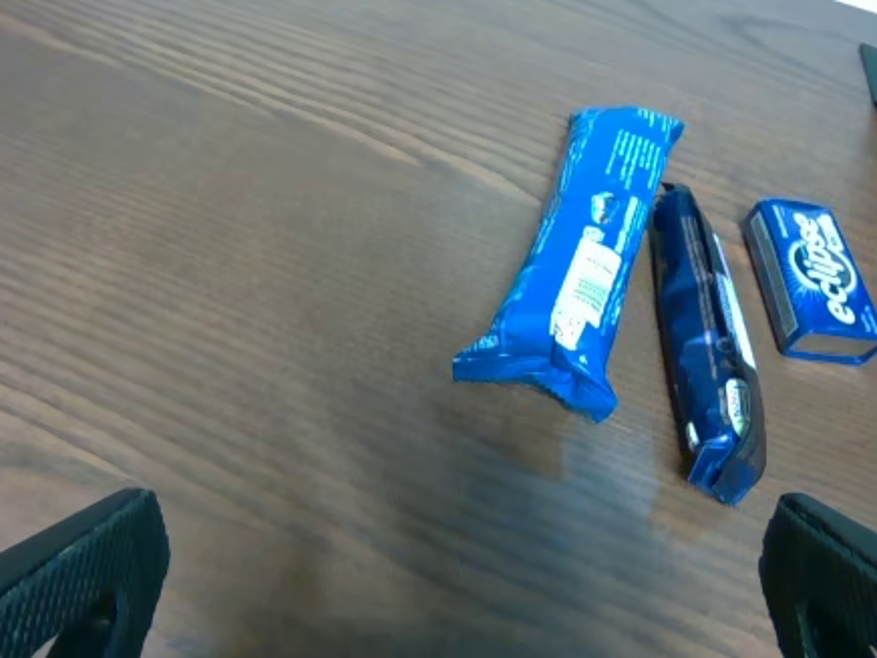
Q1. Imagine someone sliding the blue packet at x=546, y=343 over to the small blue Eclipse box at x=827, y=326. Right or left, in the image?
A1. right

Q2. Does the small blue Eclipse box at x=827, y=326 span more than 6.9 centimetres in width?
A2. nope

